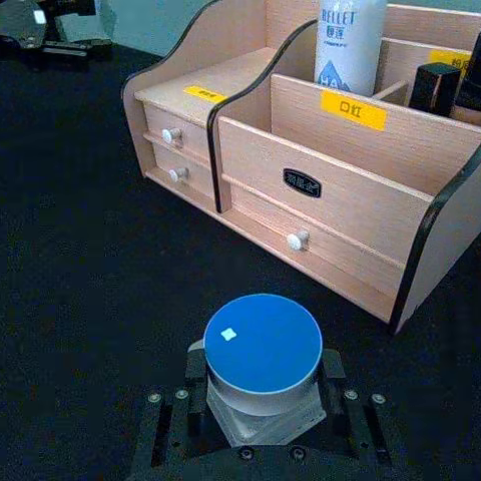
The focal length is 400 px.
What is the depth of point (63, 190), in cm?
38.3
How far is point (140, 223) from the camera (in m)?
0.34
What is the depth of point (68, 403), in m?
0.22
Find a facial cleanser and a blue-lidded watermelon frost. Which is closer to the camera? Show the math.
Facial cleanser: at (349, 40), depth ≈ 25.7 cm
Blue-lidded watermelon frost: at (262, 361), depth ≈ 14.8 cm
Depths: 14.8 < 25.7
Closer to the camera: blue-lidded watermelon frost
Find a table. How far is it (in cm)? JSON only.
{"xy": [48, 252], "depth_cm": 31.6}
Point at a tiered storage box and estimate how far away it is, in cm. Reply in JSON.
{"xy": [347, 190], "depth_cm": 22.6}
